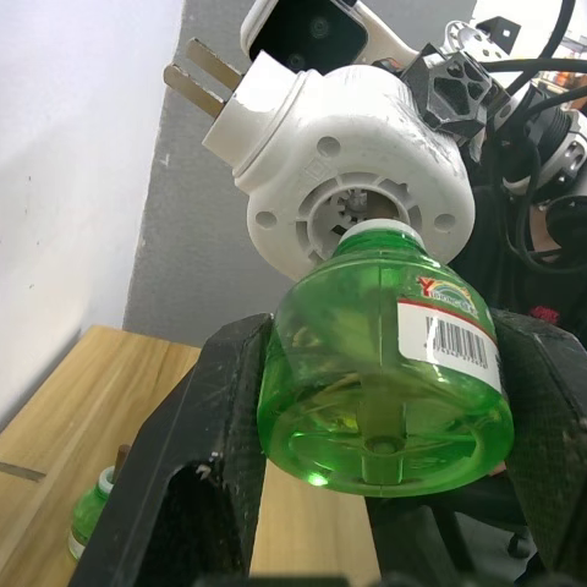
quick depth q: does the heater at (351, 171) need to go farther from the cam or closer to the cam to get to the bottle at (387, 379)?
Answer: closer
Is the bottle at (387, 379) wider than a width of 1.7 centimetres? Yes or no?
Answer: yes
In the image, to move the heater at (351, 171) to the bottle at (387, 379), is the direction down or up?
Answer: down
